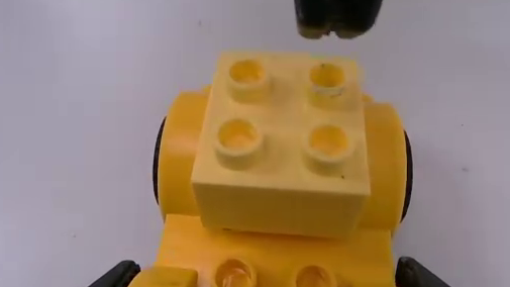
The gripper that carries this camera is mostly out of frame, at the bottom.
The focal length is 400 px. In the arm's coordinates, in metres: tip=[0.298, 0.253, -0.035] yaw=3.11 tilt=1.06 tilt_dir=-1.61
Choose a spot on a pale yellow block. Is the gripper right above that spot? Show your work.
Pale yellow block: at (280, 203)
Where the gripper would land: (265, 282)
Error right in the picture ≈ 0.003 m
Error up in the picture ≈ 0.008 m
Picture right, in the arm's axes = (cos(yaw), sin(yaw)) = (cos(3.11), sin(3.11)) = (-1.000, 0.032)
Picture up, in the arm's axes = (-sin(yaw), cos(yaw)) = (-0.032, -1.000)
Move = error right × picture right + error up × picture up = 0.003 × (-1.000, 0.032) + 0.008 × (-0.032, -1.000) = (-0.003, -0.008) m
Goal = tip + move = (0.298, 0.253) + (-0.003, -0.008) = (0.295, 0.245) m
Distance to move = √((-0.003)² + (-0.008)²) = 0.009 m
Lined up (within 0.02 m)? 0.009 < 0.02, so yes
